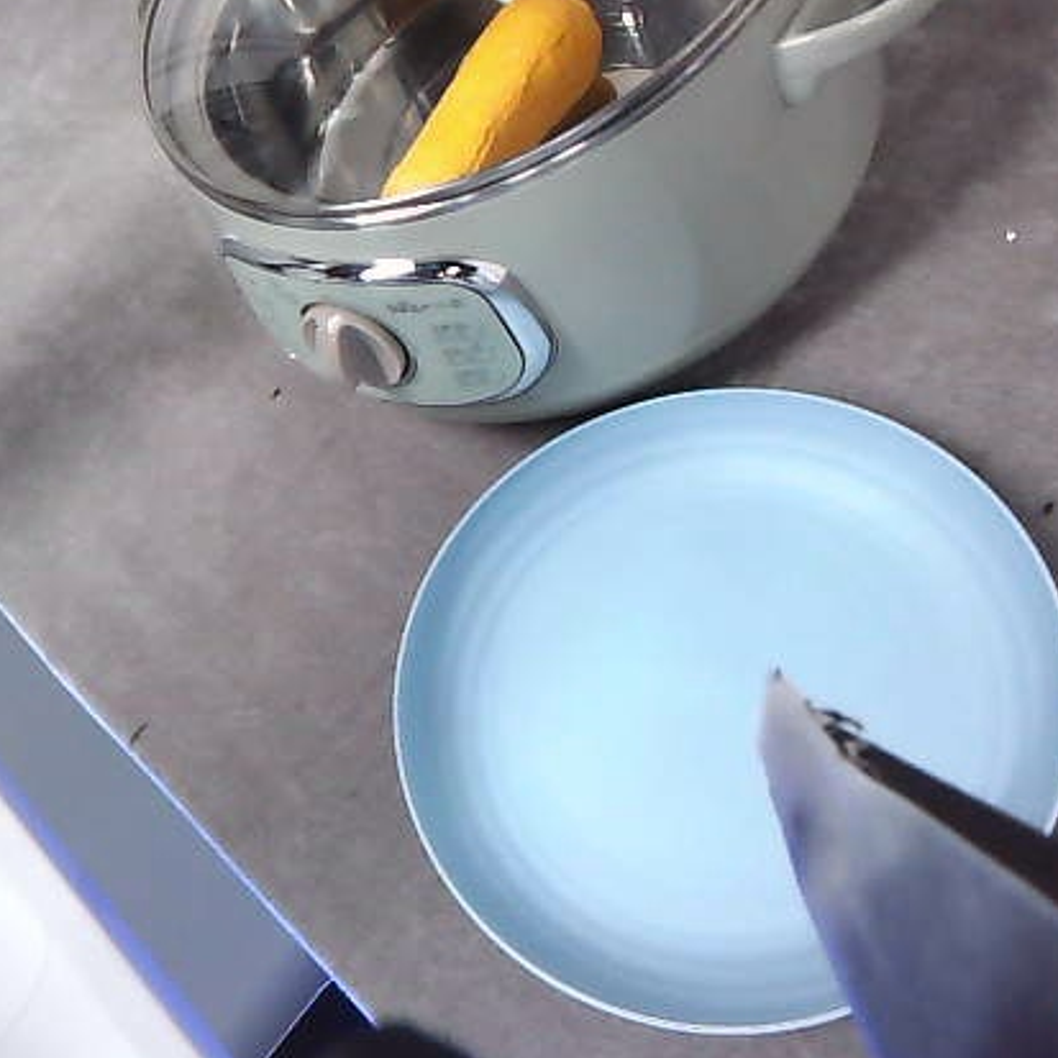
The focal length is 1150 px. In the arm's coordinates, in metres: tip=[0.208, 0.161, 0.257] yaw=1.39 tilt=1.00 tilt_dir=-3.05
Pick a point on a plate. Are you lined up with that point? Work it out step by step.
Plate: at (741, 703)
Spot straight below the gripper: (680, 1034)
Error right in the picture ≈ 0.028 m
Error up in the picture ≈ 0.095 m
Picture right, in the arm's axes = (cos(yaw), sin(yaw)) = (cos(1.39), sin(1.39)) = (0.180, 0.984)
Picture up, in the arm's axes = (-sin(yaw), cos(yaw)) = (-0.984, 0.180)
Move = error right × picture right + error up × picture up = 0.028 × (0.180, 0.984) + 0.095 × (-0.984, 0.180) = (-0.088, 0.045) m
Target = tip + move = (0.208, 0.161) + (-0.088, 0.045) = (0.120, 0.206) m
Distance to move = √((-0.088)² + 0.045²) = 0.099 m
Lined up (within 0.02 m)? 0.099 ≥ 0.02, so no
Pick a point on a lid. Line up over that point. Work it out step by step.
Lid: at (308, 49)
Spot straight below the gripper: (680, 1034)
Error right in the picture ≈ -0.090 m
Error up in the picture ≈ 0.361 m
Picture right, in the arm's axes = (cos(yaw), sin(yaw)) = (cos(1.39), sin(1.39)) = (0.180, 0.984)
Picture up, in the arm's axes = (-sin(yaw), cos(yaw)) = (-0.984, 0.180)
Move = error right × picture right + error up × picture up = -0.090 × (0.180, 0.984) + 0.361 × (-0.984, 0.180) = (-0.371, -0.024) m
Target = tip + move = (0.208, 0.161) + (-0.371, -0.024) = (-0.163, 0.137) m
Distance to move = √((-0.371)² + (-0.024)²) = 0.372 m
Lined up already (within 0.02 m)? 0.372 ≥ 0.02, so no
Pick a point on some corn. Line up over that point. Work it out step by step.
Corn: at (498, 88)
Spot straight below the gripper: (680, 1034)
Error right in the picture ≈ -0.014 m
Error up in the picture ≈ 0.303 m
Picture right, in the arm's axes = (cos(yaw), sin(yaw)) = (cos(1.39), sin(1.39)) = (0.180, 0.984)
Picture up, in the arm's axes = (-sin(yaw), cos(yaw)) = (-0.984, 0.180)
Move = error right × picture right + error up × picture up = -0.014 × (0.180, 0.984) + 0.303 × (-0.984, 0.180) = (-0.301, 0.041) m
Target = tip + move = (0.208, 0.161) + (-0.301, 0.041) = (-0.093, 0.202) m
Distance to move = √((-0.301)² + 0.041²) = 0.304 m
Lined up already (within 0.02 m)? 0.304 ≥ 0.02, so no
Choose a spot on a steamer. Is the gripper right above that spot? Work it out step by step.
Steamer: at (613, 231)
Spot straight below the gripper: (680, 1034)
Error right in the picture ≈ 0.020 m, after correcting for the viewing angle (in raw pixels, the point is left of the landing spot)
Error up in the picture ≈ 0.205 m
Picture right, in the arm's axes = (cos(yaw), sin(yaw)) = (cos(1.39), sin(1.39)) = (0.180, 0.984)
Picture up, in the arm's axes = (-sin(yaw), cos(yaw)) = (-0.984, 0.180)
Move = error right × picture right + error up × picture up = 0.020 × (0.180, 0.984) + 0.205 × (-0.984, 0.180) = (-0.198, 0.057) m
Target = tip + move = (0.208, 0.161) + (-0.198, 0.057) = (0.010, 0.218) m
Distance to move = √((-0.198)² + 0.057²) = 0.206 m
Lined up (within 0.02 m)? 0.206 ≥ 0.02, so no
